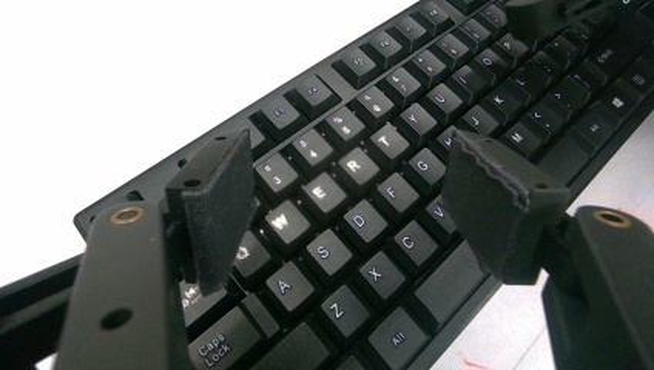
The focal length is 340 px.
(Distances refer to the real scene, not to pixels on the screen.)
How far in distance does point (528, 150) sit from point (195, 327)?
0.15m

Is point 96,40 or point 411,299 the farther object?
point 96,40

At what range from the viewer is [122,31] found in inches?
7.20

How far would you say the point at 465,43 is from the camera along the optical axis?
0.578 ft

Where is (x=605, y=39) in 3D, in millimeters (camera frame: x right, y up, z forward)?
(159, 84, 191)

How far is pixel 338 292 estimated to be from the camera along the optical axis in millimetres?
121

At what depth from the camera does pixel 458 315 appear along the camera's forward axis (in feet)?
0.41

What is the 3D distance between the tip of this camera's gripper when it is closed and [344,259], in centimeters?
3.7

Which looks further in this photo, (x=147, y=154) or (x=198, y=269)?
(x=147, y=154)

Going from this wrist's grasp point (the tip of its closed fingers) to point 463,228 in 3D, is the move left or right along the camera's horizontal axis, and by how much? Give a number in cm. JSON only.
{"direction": "right", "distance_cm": 3.5}

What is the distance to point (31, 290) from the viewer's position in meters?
0.06

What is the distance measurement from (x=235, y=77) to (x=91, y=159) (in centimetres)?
7.8

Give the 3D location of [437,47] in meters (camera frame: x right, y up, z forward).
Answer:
(0.056, 0.071, 0.170)

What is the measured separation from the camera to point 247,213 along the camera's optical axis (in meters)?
0.11

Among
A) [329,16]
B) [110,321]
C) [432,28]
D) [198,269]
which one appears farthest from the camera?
[329,16]

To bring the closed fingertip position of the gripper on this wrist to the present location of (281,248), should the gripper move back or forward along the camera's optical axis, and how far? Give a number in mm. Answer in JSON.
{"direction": "forward", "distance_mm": 18}

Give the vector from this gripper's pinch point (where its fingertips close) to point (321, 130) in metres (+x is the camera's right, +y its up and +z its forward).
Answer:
(-0.007, 0.020, 0.041)

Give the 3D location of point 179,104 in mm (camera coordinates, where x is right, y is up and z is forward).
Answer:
(-74, 41, 167)

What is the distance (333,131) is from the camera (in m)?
0.14

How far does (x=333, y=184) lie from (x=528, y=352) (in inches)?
4.15

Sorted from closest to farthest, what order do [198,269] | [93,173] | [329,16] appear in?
[198,269] → [93,173] → [329,16]

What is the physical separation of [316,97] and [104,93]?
0.355ft

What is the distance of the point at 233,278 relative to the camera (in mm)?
123

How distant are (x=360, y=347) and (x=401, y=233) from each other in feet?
0.14

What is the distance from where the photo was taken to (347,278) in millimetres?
127

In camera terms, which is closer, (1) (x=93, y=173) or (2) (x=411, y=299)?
(2) (x=411, y=299)

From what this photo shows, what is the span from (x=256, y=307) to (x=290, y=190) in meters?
0.05
